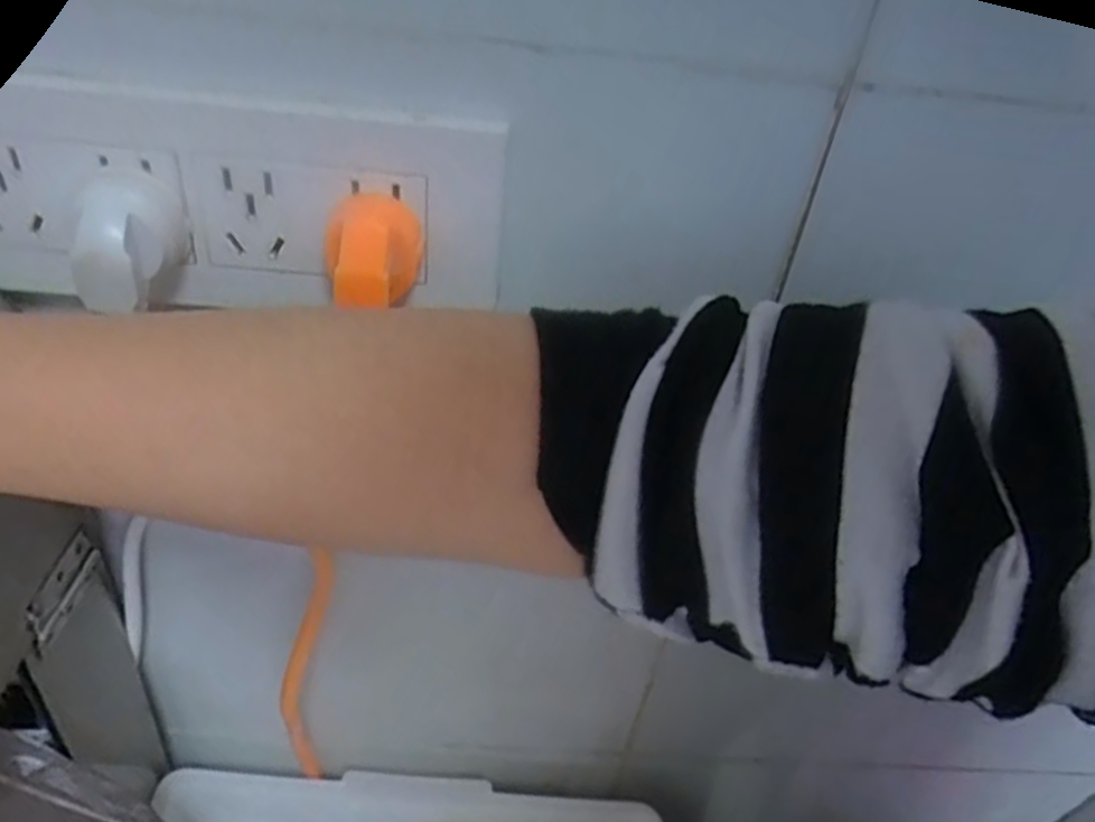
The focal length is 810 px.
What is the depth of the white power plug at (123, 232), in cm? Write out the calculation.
Edge pixels: (129, 168), (129, 313)
Real span ≈ 4.4 cm
Span in the image = 313 − 168 = 145 px
Depth = focal length × real span / span in the image = 810 × 4.4 / 145 = 24.6 cm
